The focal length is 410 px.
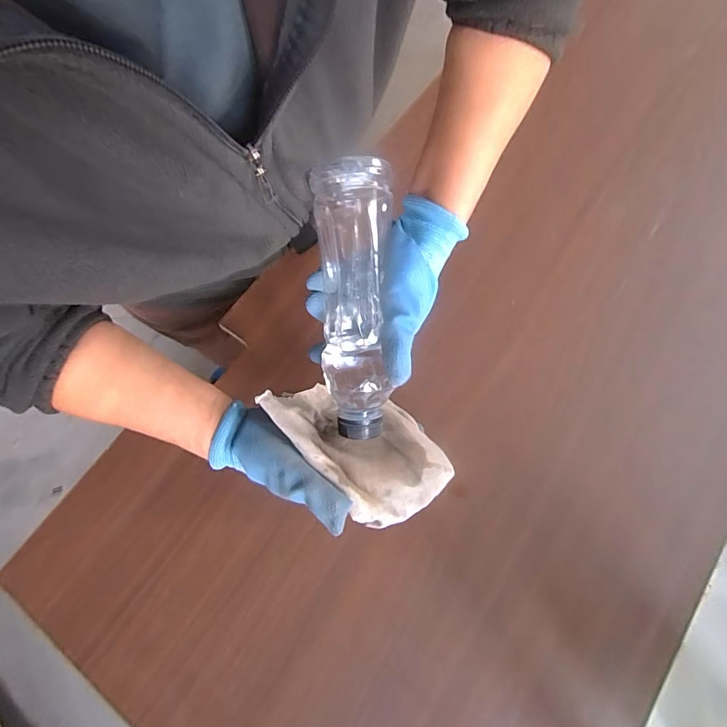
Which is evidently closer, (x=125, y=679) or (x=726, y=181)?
(x=125, y=679)

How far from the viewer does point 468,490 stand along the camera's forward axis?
1.411 feet

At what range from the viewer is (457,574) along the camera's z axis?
40.6 centimetres

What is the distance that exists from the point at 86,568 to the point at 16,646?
1.207m

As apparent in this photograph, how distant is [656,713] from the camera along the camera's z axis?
37.6 cm

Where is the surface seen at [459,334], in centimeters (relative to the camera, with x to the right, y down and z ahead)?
(11.5, -3.4, 48.8)

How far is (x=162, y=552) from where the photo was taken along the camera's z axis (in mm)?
424

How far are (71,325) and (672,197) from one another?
0.689m

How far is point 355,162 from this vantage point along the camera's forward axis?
1.016 ft

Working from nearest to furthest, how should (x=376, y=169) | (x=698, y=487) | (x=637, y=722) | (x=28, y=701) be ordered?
(x=376, y=169)
(x=637, y=722)
(x=698, y=487)
(x=28, y=701)

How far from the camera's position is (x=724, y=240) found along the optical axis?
0.517m

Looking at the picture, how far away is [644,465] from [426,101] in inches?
22.04

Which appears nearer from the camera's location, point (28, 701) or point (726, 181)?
point (726, 181)

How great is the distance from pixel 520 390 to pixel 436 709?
319mm

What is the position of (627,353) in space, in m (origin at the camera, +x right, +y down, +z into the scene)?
(0.300, -0.011, 0.463)

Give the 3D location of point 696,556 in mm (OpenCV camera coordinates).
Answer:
(334, 193, 408)

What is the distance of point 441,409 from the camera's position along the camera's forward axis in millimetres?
457

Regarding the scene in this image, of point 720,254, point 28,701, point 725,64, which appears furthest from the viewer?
point 28,701

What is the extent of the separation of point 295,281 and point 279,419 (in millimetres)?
233

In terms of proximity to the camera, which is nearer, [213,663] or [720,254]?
[213,663]

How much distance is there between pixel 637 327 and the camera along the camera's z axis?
0.472m

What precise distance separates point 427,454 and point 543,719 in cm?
25.8

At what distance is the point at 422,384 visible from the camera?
18.31 inches
